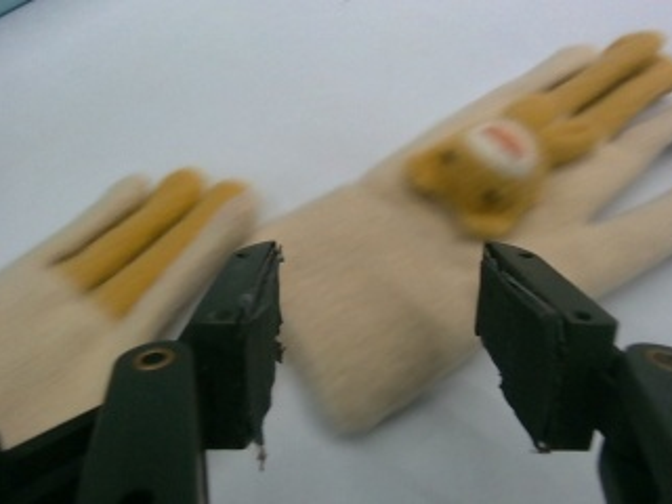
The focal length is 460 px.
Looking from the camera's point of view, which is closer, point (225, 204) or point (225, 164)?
point (225, 204)

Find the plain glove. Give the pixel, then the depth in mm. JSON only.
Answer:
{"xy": [24, 316], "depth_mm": 143}

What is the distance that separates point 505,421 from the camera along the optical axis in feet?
0.423

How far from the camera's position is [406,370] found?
12.2 cm

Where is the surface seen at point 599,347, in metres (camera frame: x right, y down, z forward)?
(0.039, 0.014, 0.067)

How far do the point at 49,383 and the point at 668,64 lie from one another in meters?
0.255

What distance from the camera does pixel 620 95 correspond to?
179 mm

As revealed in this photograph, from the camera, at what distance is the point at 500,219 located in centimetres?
14.6

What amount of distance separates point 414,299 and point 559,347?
0.064m

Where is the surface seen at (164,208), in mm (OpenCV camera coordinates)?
(-63, -16, 169)

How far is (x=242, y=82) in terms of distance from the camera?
22.9cm

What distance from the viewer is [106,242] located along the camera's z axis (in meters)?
0.161

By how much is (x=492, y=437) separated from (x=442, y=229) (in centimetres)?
6.5

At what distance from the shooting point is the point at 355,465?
126mm

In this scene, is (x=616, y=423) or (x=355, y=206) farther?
(x=355, y=206)

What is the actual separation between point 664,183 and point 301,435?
0.160 meters

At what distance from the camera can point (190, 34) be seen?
25.8 centimetres

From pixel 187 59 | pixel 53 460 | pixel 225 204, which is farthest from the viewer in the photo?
pixel 187 59
